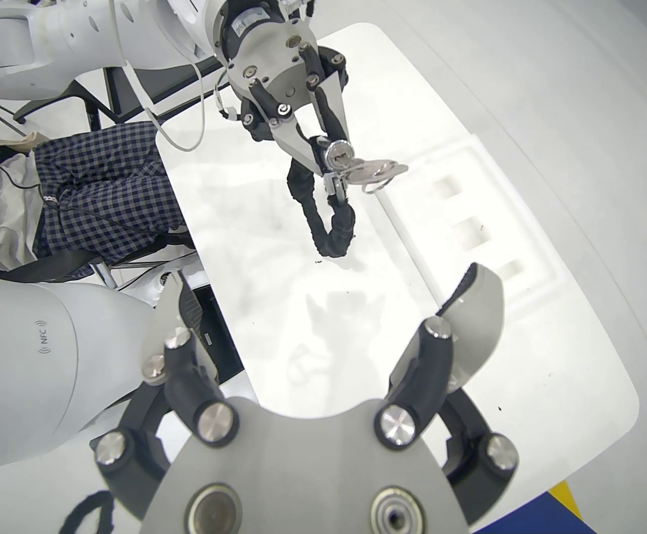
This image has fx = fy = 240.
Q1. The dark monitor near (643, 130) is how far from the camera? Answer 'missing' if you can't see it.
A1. missing

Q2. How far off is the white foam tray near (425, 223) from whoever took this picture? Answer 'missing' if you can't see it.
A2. About 42.4 centimeters.

